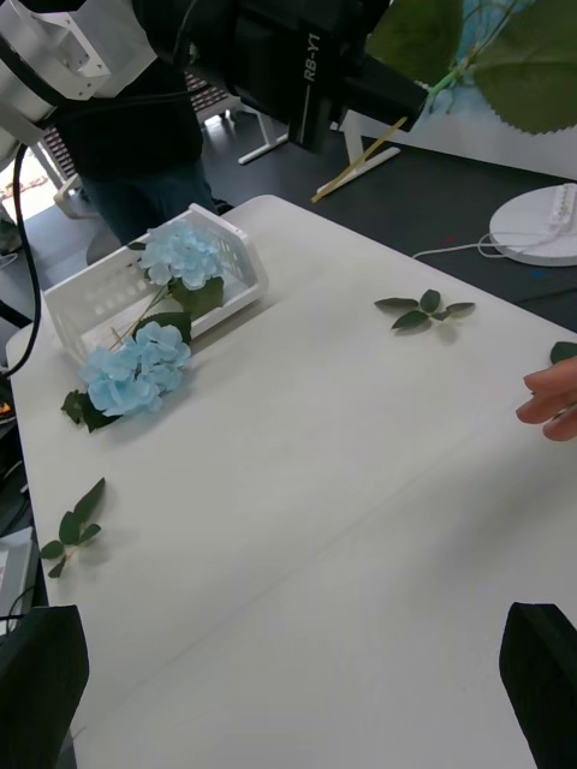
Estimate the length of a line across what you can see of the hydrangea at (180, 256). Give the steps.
Physical size ≈ 12.0 cm
Edge pixels: (148, 273), (211, 242)
Apparent size = √((211 − 148)² + (273 − 242)²) = 70 px
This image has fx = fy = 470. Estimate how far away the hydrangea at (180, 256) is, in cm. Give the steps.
Distance = focal length × physical size ÷ apparent size = 470 × 12.0 ÷ 70 = 80.6 cm
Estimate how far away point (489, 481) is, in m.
0.503
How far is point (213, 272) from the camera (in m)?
0.799
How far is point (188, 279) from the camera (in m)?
0.777
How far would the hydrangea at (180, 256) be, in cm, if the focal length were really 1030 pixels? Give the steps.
Distance = focal length × physical size ÷ apparent size = 1030 × 12.0 ÷ 70 = 176.6 cm
